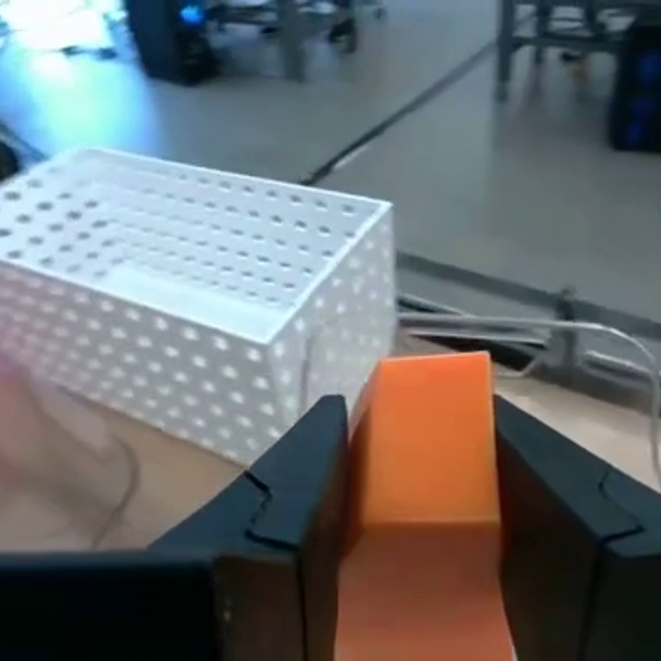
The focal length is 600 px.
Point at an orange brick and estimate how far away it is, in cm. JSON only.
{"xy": [421, 441], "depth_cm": 8.9}
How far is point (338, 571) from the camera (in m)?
0.087
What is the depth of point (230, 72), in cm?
373.0
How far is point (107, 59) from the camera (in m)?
4.152
